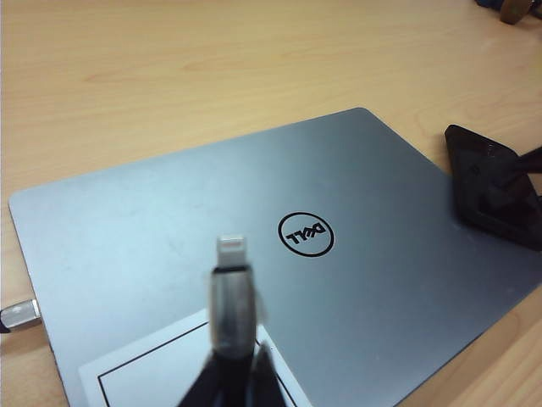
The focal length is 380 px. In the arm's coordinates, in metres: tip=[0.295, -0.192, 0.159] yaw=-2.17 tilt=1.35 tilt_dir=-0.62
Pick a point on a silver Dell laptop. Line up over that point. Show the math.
Silver Dell laptop: at (377, 284)
Spot straight below the gripper: below the picture
Offset right in the picture ≈ 0.087 m
Offset up in the picture ≈ 0.110 m
Picture right, in the arm's axes = (cos(yaw), sin(yaw)) = (cos(-2.17), sin(-2.17)) = (-0.564, -0.826)
Picture up, in the arm's axes = (-sin(yaw), cos(yaw)) = (0.826, -0.564)
Move = offset right · picture right + offset up · picture up = 0.087 · (-0.564, -0.826) + 0.110 · (0.826, -0.564) = (0.042, -0.134) m
New position = tip + move = (0.295, -0.192) + (0.042, -0.134) = (0.337, -0.326) m
Distance to move = √(0.042² + (-0.134)²) = 0.140 m
Lined up before moving (within 0.02 m)? 0.140 ≥ 0.02, so no
